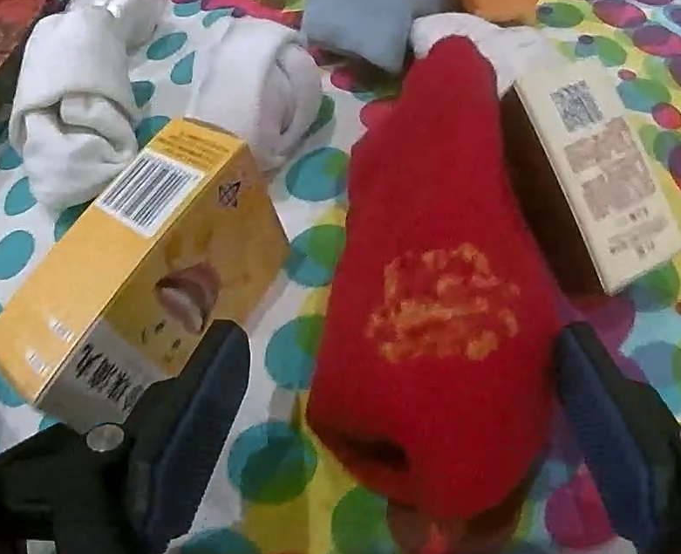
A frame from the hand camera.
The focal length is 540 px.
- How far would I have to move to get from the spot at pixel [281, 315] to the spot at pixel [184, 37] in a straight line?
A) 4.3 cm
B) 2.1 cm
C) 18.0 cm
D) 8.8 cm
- C
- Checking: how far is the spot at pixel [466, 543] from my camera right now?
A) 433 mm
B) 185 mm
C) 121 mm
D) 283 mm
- C
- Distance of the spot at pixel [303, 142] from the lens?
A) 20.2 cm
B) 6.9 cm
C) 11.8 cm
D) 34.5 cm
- A
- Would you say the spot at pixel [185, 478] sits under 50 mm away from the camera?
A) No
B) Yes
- A
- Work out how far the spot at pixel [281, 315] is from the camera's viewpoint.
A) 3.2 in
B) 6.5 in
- B
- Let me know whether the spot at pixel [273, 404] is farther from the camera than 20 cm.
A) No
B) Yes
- A
